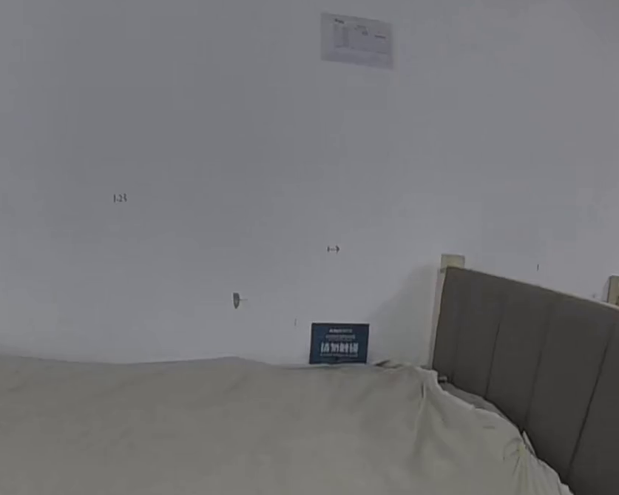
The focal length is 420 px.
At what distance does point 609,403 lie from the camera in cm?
51.3

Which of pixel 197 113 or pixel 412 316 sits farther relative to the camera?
pixel 412 316

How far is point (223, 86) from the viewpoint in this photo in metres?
1.144

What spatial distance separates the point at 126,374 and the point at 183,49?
92.6 centimetres

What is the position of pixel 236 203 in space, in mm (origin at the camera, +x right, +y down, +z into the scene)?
(-201, -125, 1164)

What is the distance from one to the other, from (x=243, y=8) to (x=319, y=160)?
0.519 metres

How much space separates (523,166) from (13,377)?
1.644 m

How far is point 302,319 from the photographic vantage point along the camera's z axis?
3.977 feet

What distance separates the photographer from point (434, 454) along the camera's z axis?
2.154ft

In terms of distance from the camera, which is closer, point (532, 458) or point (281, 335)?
point (532, 458)

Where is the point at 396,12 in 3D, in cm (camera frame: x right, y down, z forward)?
(29.6, -75.8, 122.5)

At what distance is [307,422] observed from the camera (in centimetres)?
77.1

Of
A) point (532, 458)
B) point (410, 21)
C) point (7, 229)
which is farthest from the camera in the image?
point (410, 21)

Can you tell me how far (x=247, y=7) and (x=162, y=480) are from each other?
1240mm

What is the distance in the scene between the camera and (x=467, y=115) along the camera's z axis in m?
1.277

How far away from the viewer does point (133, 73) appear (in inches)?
43.04

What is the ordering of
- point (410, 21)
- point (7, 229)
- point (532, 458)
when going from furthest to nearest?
point (410, 21) → point (7, 229) → point (532, 458)

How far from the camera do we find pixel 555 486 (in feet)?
1.695

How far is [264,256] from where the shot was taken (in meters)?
1.184

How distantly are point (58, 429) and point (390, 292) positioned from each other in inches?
38.12

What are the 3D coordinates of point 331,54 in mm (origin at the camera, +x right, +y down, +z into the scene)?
(80, -580, 1196)

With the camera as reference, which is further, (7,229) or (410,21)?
(410,21)

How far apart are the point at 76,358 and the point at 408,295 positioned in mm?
1031
